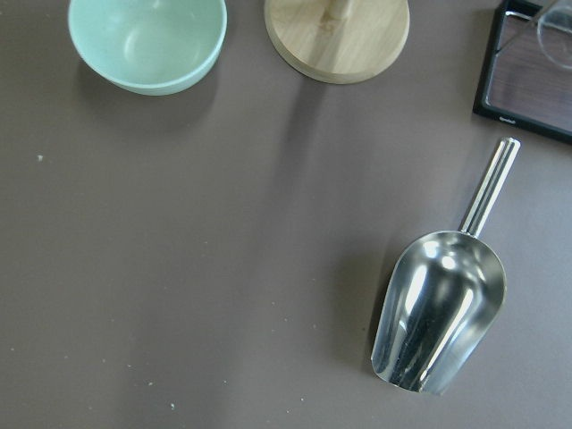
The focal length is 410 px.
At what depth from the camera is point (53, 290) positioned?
1.208 feet

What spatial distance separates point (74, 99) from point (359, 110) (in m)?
0.28

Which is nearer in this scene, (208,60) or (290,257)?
(208,60)

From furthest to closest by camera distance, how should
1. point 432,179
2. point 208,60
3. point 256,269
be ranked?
point 432,179, point 256,269, point 208,60

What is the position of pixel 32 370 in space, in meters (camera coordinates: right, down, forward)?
(-0.220, 0.136, 0.356)

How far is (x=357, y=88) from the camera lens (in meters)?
0.42

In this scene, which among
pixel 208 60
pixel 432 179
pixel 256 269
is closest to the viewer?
pixel 208 60

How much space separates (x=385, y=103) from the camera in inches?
16.54

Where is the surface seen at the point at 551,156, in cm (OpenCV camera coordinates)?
(27.1, -5.8, 42.2)

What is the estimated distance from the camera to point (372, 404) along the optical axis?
14.56 inches

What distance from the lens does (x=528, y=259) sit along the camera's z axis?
40.2cm

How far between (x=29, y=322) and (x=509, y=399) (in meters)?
0.44

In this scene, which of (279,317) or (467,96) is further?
(467,96)

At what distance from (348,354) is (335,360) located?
0.01 metres

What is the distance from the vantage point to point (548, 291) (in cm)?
39.8

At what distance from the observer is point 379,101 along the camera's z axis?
1.378 ft

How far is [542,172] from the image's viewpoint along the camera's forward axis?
419 mm

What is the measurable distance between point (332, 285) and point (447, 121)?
0.20 meters

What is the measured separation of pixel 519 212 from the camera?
1.344 ft

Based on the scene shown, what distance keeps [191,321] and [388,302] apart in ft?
0.58

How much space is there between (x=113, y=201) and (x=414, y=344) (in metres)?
0.30

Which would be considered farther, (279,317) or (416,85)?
(416,85)

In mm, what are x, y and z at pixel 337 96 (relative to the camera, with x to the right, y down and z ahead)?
(51, -118, 418)
